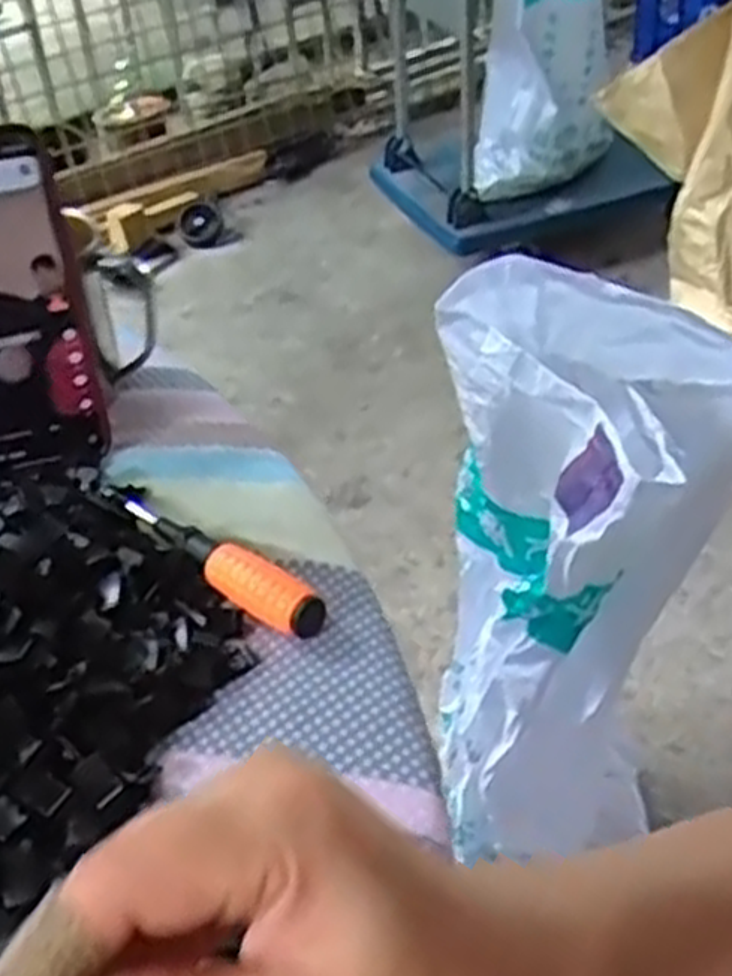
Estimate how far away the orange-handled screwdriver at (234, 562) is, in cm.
46.6
